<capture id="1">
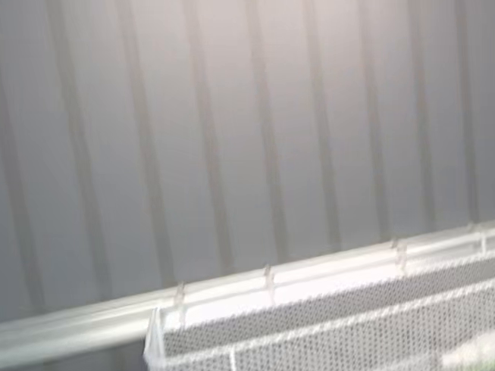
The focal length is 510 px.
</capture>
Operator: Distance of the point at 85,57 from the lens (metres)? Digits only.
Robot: 0.513
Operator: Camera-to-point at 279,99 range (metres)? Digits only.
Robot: 0.529
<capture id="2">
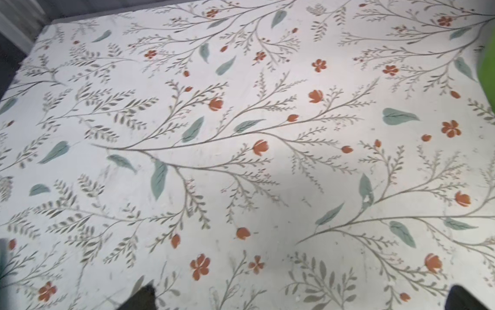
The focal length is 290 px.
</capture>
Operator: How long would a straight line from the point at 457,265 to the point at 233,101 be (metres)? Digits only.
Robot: 0.238
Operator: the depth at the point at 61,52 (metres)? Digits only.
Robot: 0.433
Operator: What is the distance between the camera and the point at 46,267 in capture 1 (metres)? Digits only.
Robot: 0.545
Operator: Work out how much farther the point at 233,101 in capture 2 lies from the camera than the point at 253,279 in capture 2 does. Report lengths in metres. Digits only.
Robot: 0.085
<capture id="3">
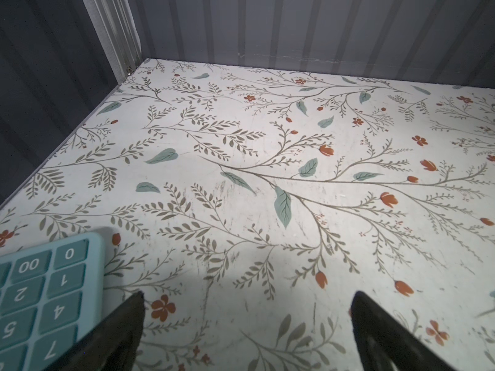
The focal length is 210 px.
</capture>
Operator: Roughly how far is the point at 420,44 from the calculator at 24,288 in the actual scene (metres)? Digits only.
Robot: 0.532
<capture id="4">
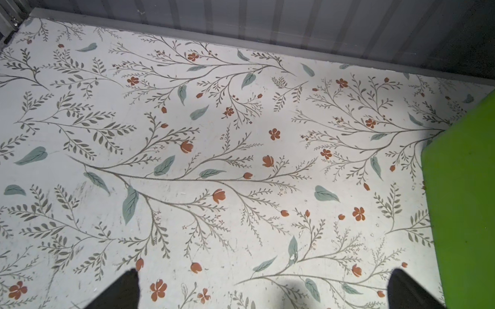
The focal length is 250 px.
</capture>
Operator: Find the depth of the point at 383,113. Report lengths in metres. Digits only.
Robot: 0.367
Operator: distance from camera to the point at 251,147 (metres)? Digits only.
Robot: 0.330
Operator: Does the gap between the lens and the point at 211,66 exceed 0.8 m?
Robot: No.
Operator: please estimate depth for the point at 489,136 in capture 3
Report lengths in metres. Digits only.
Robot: 0.254
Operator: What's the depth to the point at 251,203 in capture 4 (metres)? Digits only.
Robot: 0.301
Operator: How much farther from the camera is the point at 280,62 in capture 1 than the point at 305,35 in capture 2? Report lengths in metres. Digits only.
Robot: 0.195
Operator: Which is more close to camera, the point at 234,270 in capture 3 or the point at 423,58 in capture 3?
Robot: point at 234,270 in capture 3
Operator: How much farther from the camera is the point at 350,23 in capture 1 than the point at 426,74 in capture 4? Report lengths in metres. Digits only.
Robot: 0.109
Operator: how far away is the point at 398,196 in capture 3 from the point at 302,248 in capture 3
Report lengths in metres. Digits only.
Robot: 0.108
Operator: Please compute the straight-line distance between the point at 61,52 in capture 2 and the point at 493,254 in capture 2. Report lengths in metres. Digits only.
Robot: 0.522
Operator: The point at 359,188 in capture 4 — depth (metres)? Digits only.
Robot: 0.316
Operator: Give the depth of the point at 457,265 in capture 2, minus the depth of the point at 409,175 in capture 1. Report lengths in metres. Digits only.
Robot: -0.366
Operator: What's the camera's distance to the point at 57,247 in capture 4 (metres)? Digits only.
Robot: 0.272
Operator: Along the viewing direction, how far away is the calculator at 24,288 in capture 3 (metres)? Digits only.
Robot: 0.121
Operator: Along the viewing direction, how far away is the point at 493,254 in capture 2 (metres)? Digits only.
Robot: 0.180
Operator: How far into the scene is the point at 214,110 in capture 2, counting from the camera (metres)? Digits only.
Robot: 0.312
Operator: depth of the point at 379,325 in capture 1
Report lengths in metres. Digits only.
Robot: 0.474
